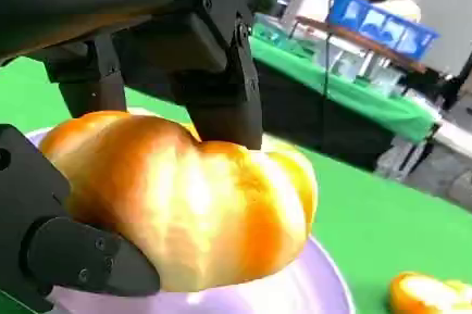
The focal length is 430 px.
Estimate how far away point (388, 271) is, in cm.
31.9
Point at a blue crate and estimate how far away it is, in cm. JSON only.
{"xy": [407, 37], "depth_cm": 91.7}
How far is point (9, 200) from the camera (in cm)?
8.5
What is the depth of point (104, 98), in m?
0.15
